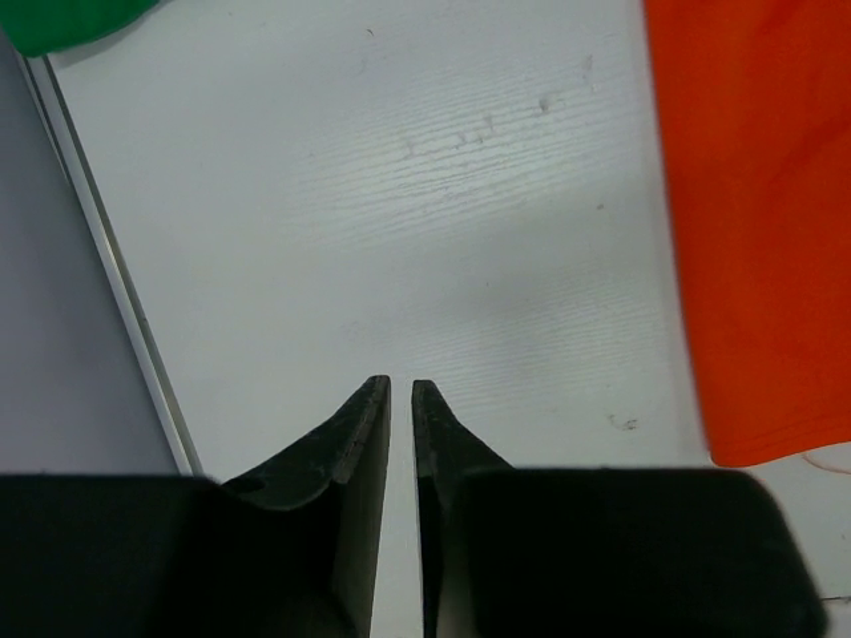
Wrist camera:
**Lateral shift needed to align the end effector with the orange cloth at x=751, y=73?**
Should be 17.0 centimetres right.

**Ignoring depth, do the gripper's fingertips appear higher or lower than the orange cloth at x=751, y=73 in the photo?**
The gripper's fingertips are lower in the photo.

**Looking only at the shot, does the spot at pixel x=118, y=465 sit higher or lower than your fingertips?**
The spot at pixel x=118, y=465 is lower in the shot.

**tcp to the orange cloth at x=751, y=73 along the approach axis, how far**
That'd be 17.9 centimetres.

